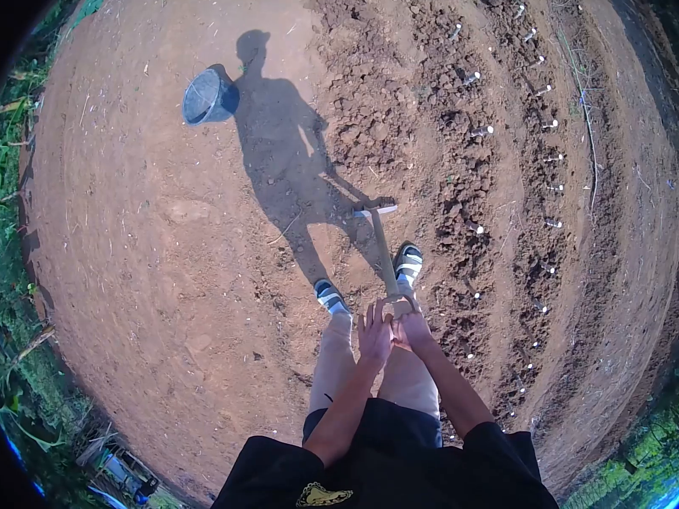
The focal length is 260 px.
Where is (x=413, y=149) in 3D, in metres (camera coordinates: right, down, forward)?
(0.323, -0.474, 1.065)

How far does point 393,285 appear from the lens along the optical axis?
28.83 inches

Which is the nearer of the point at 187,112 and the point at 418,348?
the point at 418,348

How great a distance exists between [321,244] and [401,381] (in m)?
0.797

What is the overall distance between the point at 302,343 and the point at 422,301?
0.723m

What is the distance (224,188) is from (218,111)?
18.32 inches

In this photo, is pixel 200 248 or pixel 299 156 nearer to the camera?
pixel 299 156

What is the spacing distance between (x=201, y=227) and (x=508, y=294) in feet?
6.048

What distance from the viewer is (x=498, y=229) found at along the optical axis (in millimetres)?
1100

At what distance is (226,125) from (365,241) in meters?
1.068

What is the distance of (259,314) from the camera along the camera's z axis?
5.249ft

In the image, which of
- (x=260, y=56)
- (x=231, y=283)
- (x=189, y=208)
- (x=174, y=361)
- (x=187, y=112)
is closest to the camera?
(x=260, y=56)

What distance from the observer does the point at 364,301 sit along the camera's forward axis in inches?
49.93

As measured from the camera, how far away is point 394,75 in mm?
968

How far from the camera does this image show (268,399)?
1852 mm

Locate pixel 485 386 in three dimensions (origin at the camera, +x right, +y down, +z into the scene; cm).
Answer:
(95.0, 88.5, 136.0)

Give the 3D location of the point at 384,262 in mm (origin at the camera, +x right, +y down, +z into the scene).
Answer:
(142, 26, 821)

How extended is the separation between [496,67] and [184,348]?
108.37 inches

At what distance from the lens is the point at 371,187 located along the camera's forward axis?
111.8 cm

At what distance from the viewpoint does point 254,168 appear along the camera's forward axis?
121.3 cm

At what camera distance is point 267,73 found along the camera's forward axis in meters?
1.028

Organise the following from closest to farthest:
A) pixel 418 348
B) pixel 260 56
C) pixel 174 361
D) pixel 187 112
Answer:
pixel 418 348, pixel 260 56, pixel 187 112, pixel 174 361

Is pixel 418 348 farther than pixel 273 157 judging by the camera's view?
No
